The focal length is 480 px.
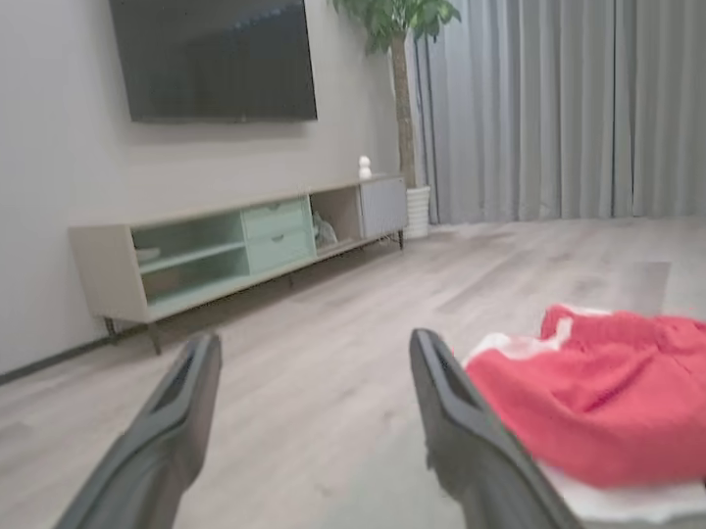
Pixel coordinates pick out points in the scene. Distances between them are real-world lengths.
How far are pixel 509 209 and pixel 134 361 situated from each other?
3058 millimetres

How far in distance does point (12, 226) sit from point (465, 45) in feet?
11.072

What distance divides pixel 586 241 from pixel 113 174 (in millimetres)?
2472

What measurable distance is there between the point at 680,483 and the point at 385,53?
3752 mm

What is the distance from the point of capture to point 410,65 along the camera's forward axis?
408.4 centimetres

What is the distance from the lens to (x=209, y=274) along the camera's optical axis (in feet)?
7.258

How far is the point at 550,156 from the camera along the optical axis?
3.663 metres

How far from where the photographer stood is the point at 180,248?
6.837 ft

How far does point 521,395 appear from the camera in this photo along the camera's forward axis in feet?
1.095

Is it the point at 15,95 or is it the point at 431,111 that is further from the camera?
the point at 431,111

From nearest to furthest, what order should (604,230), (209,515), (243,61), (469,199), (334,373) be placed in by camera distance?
(209,515) < (334,373) < (243,61) < (604,230) < (469,199)

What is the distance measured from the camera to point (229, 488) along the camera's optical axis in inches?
38.03

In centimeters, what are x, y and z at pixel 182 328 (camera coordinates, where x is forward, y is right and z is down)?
(208.0, -76.2, 28.7)

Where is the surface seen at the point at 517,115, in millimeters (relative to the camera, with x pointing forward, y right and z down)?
(3737, 1201, -1095)

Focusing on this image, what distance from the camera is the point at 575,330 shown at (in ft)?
1.479

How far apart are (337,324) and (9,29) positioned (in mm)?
1591

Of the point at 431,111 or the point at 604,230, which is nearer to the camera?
the point at 604,230

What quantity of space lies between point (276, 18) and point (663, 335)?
2.659 meters

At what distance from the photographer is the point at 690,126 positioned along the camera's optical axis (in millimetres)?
3208

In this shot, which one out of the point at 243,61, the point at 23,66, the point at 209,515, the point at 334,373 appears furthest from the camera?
the point at 243,61

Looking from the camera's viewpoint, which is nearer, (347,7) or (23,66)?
(23,66)

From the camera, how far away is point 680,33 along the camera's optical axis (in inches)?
123.94

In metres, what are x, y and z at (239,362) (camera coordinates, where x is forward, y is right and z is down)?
(1.632, -0.396, 0.345)
